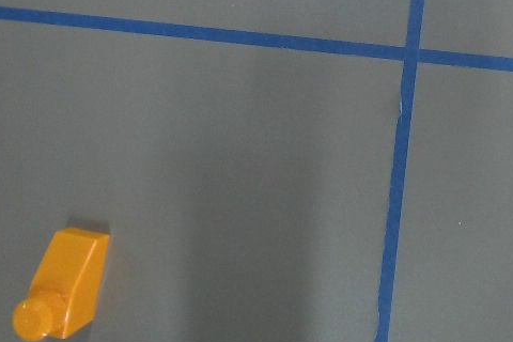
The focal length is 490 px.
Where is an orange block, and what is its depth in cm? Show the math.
Position in the image: (63, 283)
Endpoints: (37, 271), (96, 303)
Size in the image = √((96 − 37)² + (303 − 271)²) = 67 px
True size ≈ 4.8 cm
Depth = focal length × true size / size in the image = 490 × 4.8 / 67 = 35.1 cm
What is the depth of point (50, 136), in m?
0.37
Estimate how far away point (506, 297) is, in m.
0.35
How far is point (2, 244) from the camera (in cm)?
37.0
